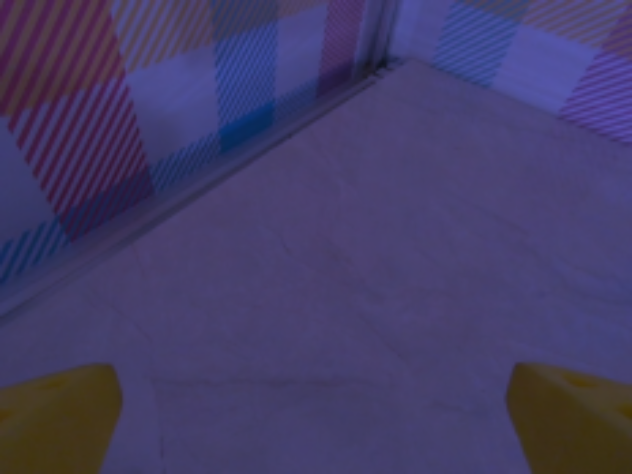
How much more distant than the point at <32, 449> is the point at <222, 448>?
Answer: 12.7 cm
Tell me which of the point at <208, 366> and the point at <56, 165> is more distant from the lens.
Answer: the point at <56, 165>
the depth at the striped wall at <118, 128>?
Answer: 30.5 cm
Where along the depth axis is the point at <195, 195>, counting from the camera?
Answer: 33.5 cm
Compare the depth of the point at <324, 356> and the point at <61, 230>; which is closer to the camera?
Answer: the point at <324, 356>
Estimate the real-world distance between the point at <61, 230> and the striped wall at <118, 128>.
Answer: 9.5 cm
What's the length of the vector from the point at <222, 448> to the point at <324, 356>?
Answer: 7.5 cm
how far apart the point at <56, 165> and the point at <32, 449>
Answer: 26.6 cm
